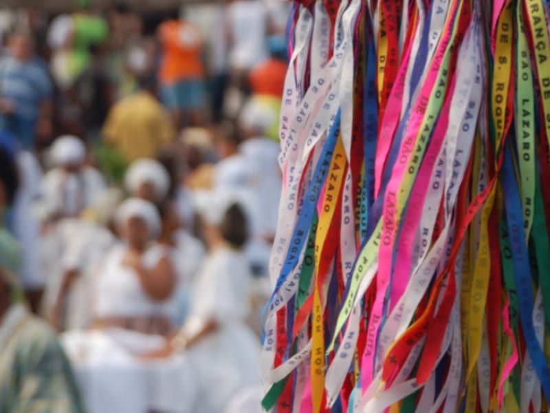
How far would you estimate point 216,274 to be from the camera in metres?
14.0

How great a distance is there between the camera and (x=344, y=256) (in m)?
4.00

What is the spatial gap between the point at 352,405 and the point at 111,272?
10.6 m

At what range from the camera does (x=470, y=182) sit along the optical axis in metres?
3.81

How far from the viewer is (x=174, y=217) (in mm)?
15705

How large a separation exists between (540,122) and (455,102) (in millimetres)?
142

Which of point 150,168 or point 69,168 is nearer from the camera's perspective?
point 150,168

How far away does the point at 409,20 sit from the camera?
3971 millimetres

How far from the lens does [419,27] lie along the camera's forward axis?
12.7ft

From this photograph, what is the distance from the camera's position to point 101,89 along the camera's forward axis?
2640cm

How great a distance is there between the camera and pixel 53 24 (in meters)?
28.3

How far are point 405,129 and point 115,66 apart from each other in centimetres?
2327

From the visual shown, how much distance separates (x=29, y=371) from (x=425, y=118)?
16.6ft

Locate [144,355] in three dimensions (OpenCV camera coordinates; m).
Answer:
(-0.76, 0.87, 13.20)

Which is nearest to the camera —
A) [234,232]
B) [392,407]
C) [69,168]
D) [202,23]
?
[392,407]

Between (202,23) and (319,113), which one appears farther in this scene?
(202,23)

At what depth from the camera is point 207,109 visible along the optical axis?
26.4 meters

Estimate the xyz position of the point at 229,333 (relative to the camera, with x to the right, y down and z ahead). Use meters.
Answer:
(-0.28, 0.77, 13.80)

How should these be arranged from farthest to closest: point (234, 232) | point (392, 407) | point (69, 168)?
point (69, 168), point (234, 232), point (392, 407)

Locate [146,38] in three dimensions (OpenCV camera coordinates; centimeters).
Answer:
(-153, -199, 2705)

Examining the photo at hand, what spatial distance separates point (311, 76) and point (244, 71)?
21.7 metres

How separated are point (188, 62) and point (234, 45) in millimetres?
1070

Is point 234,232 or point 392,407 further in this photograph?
point 234,232
